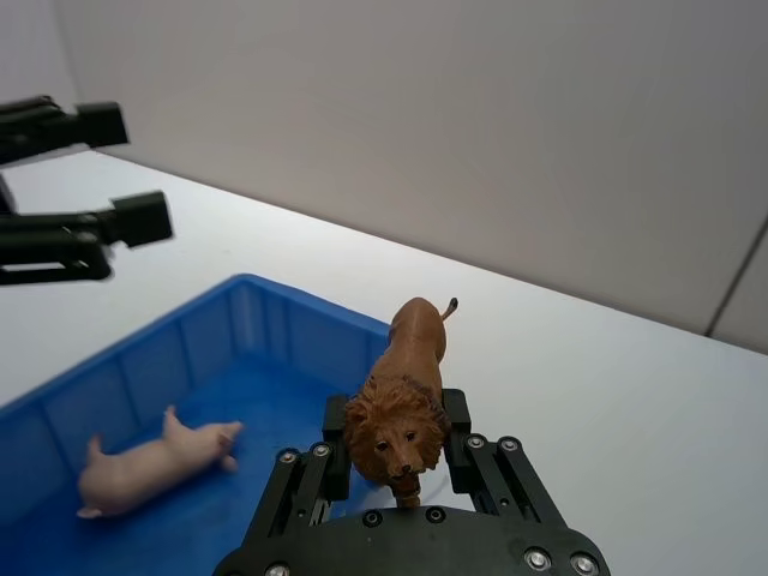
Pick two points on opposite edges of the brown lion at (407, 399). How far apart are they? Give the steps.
Actual span ≈ 2.7 cm
Endpoints: (364, 384), (444, 412)
Apparent span = sqrt((444 - 364)^2 + (412 - 384)^2) = 85 px
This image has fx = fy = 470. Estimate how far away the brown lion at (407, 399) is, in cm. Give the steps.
Distance = focal length * actual span / apparent span = 470 * 2.7 / 85 = 14.9 cm
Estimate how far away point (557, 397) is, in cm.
37.9
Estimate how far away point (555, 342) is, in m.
0.438
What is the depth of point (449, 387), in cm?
38.3
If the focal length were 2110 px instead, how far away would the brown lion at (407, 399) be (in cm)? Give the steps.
Distance = focal length * actual span / apparent span = 2110 * 2.7 / 85 = 67.0 cm
